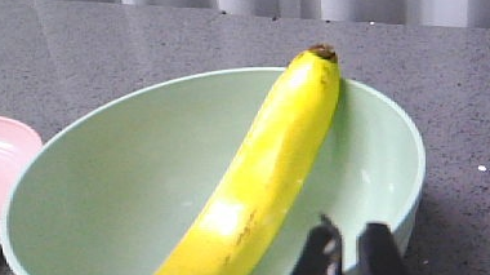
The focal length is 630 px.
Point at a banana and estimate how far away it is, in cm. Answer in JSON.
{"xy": [239, 221], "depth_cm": 31.7}
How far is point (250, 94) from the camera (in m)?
0.389
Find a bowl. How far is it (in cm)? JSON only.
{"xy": [110, 194], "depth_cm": 34.9}
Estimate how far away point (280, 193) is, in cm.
32.8
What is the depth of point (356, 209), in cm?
36.3
